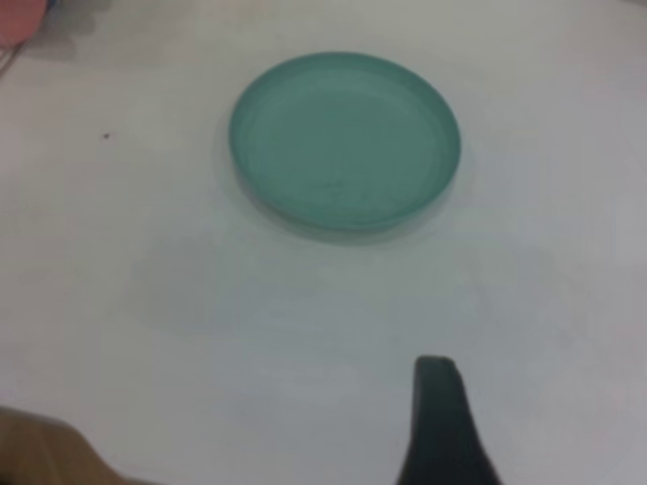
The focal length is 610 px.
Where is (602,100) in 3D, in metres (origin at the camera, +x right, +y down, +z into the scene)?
(0.277, -0.144, 0.606)

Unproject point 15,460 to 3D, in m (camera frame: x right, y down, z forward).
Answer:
(-0.197, 0.138, 0.403)

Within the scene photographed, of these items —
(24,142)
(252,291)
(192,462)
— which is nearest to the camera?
(192,462)

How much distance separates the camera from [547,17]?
2.188ft

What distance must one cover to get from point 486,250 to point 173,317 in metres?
0.258

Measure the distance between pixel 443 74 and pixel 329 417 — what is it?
36.4 centimetres

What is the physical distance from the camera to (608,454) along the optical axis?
1.404 feet

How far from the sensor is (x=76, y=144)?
54.7cm

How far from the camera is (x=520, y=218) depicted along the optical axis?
1.731ft

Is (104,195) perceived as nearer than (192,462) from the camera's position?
No

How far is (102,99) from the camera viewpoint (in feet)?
1.890

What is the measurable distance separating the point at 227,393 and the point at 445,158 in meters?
0.275

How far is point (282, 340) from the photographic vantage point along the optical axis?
0.460 m

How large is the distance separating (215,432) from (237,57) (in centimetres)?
37.0

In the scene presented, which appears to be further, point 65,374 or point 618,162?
point 618,162

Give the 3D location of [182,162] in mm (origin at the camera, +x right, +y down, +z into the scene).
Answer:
(-119, -76, 543)

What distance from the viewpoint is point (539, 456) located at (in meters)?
0.425

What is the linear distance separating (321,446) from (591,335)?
22.3 centimetres

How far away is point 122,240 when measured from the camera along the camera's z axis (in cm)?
49.8

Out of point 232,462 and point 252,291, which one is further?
point 252,291

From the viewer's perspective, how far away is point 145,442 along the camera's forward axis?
1.368 ft

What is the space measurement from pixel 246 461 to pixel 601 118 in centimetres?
45.3

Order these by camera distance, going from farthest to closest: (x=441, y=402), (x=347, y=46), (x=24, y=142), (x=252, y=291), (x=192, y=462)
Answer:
1. (x=347, y=46)
2. (x=24, y=142)
3. (x=252, y=291)
4. (x=192, y=462)
5. (x=441, y=402)
